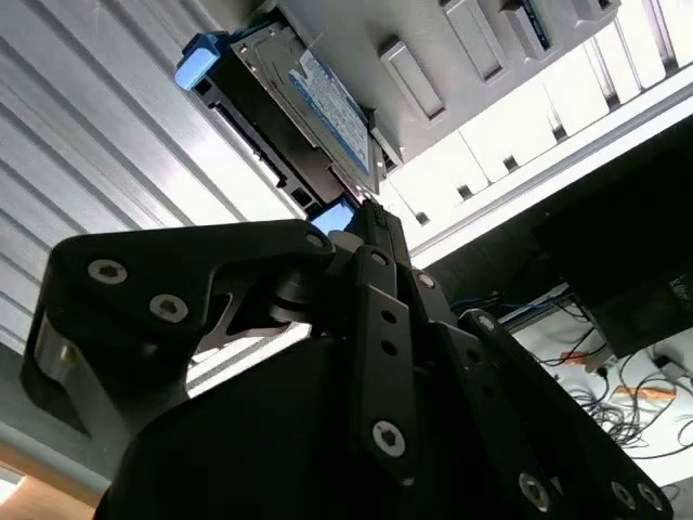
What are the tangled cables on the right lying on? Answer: A white surface
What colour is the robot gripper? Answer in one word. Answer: Black
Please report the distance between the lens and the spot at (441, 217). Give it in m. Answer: Roughly 0.351 meters.
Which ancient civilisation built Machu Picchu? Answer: Machu Picchu was built by the Inca in the 15th century.
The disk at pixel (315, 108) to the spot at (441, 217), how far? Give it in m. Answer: Roughly 0.189 meters.
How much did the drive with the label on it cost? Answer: I can't tell the drive's price from the photo.
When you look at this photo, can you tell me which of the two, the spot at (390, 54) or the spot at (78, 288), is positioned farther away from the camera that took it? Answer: The spot at (390, 54).
